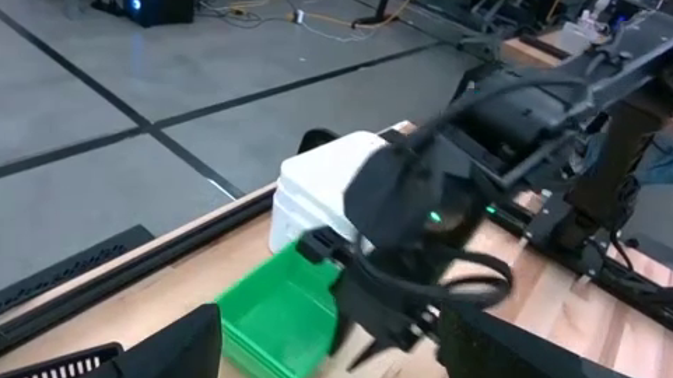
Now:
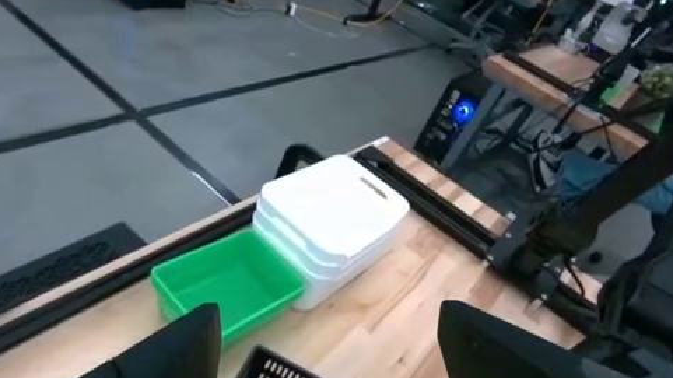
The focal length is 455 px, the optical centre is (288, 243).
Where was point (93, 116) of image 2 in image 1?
[108, 131]
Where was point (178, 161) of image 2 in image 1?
[194, 170]
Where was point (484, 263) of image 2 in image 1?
[523, 241]
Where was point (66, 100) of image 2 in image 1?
[81, 116]
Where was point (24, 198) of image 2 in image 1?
[43, 213]
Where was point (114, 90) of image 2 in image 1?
[127, 105]
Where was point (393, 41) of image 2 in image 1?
[403, 41]
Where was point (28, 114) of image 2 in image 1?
[45, 132]
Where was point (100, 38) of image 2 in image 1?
[111, 56]
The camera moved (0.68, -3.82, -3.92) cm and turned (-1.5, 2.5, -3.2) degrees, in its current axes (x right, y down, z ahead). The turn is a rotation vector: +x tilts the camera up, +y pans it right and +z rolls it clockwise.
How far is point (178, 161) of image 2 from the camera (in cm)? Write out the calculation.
Match in image 1: (194, 170)
Lens distortion: small
Corrected for the turn = (194, 170) rotated by (1.5, -2.5, 3.2) degrees = (177, 151)
Parallax in y = 151 - 161 = -10 px
Pixels from centre = 151 - 243 = -92 px
Depth = (focal length * move down - pixels from centre * move ahead) / parallax = (455 * (-3.82) - (-92) * (-3.92)) / (-10) = (-1738.1 - 360.64) / (-10) = -2098.74 / (-10) = 209.9 cm
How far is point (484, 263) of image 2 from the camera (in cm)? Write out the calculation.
Match in image 1: (523, 241)
Lens distortion: small
Corrected for the turn = (523, 241) rotated by (1.5, -2.5, 3.2) degrees = (498, 242)
Parallax in y = 242 - 263 = -21 px
Pixels from centre = 242 - 243 = -1 px
Depth = (focal length * move down - pixels from centre * move ahead) / parallax = (455 * (-3.82) - (-1) * (-3.92)) / (-21) = (-1738.1 - 3.92) / (-21) = -1742.02 / (-21) = 83.0 cm
